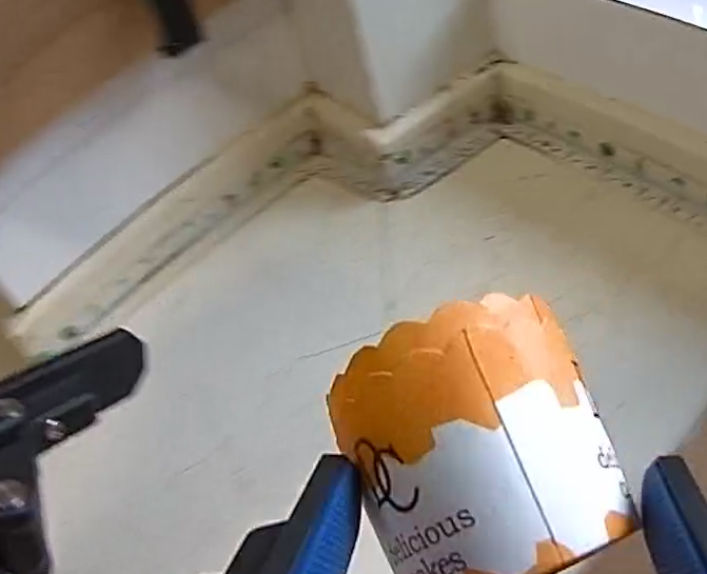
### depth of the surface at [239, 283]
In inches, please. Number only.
16.2

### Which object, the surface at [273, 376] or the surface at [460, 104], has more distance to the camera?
surface at [460, 104]

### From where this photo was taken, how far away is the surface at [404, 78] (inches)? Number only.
15.7

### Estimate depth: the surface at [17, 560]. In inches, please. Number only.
3.9

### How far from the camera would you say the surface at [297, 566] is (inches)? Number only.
3.5

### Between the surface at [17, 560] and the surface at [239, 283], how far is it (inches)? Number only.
12.5

